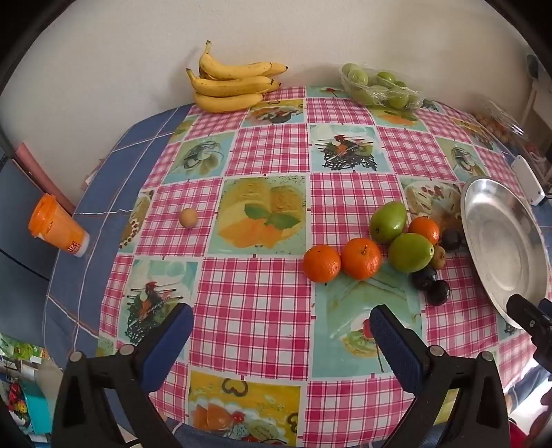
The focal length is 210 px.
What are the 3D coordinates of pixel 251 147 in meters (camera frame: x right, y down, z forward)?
(-0.047, -0.156, 0.320)

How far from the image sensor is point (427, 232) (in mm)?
183

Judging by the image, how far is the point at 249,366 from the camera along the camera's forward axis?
178 millimetres

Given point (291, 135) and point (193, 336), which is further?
point (291, 135)

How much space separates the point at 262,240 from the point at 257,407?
0.590ft

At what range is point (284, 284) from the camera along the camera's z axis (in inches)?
8.40

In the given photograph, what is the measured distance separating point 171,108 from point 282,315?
0.644m

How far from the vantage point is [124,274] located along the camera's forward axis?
245 mm

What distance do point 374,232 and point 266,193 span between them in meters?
0.143

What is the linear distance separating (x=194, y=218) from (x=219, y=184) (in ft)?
0.221

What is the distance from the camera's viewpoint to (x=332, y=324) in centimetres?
18.9

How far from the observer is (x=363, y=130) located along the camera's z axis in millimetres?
310

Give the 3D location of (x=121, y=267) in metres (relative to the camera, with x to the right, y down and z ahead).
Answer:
(-0.237, 0.037, 0.251)

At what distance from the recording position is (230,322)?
0.201 m

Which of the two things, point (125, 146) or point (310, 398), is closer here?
point (310, 398)

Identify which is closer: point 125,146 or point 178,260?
point 178,260

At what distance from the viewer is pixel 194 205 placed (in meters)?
0.280

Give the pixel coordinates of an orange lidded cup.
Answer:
[57,230]
